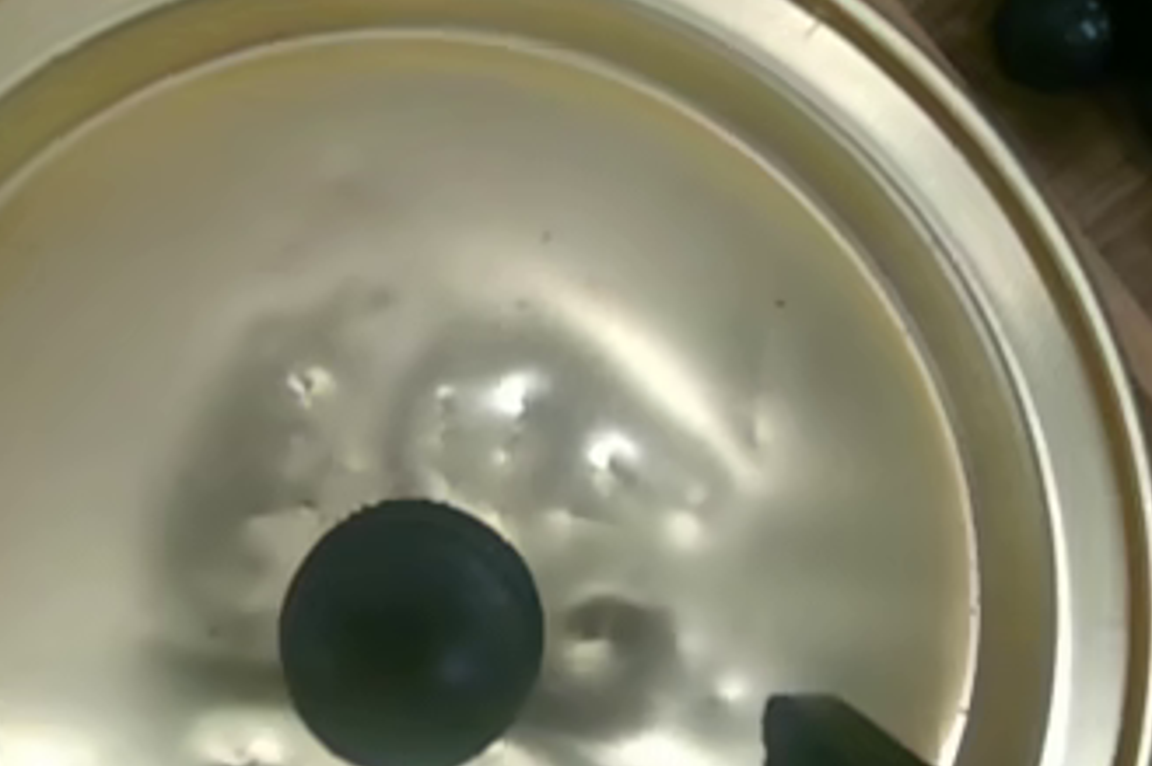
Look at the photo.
Question: Estimate depth: the small round black knob at pixel (411, 627). (Unit: cm)
Answer: About 12.5 cm

Question: Estimate depth: the lid at pixel (309, 190). (Unit: cm)
Answer: About 15.3 cm

Question: To grasp the small round black knob at pixel (411, 627), what opening width is needed in cm?
Answer: About 2.4 cm

